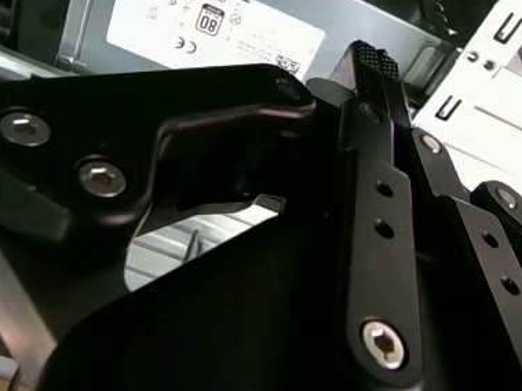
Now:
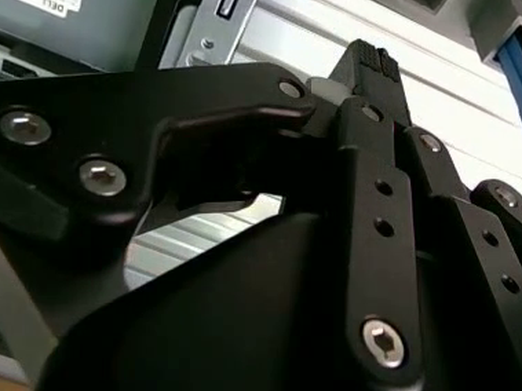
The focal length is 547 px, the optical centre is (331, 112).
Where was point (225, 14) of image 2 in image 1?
[443, 116]
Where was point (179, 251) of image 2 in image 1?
hidden
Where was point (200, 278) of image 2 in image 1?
on the gripper
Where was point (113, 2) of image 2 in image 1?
hidden
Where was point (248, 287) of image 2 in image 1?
on the gripper
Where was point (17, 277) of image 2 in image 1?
on the gripper
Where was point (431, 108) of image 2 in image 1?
out of view
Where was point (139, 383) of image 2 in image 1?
on the gripper
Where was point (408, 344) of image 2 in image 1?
on the gripper
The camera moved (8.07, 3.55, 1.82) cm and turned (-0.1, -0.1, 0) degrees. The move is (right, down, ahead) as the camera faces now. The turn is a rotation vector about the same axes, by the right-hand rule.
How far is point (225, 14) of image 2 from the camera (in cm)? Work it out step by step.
Match in image 1: (443, 116)
Lens distortion: small
Corrected for the turn = (443, 116) rotated by (0.1, 0.1, 0) degrees = (444, 115)
Disparity in x = 444 − 225 = 219 px
Pixels from centre = 444 − 331 = 113 px
Depth = (focal length × move right − pixels from centre × move ahead) ÷ disparity = (547 × 8.07 − 113 × 1.82) ÷ 219 = (4414.29 − 205.66) ÷ 219 = 4208.63 ÷ 219 = 19.2 cm
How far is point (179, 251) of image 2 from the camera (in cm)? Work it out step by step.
Match in image 1: hidden, so can't triangulate
Estimated depth ≈ 50.0 cm
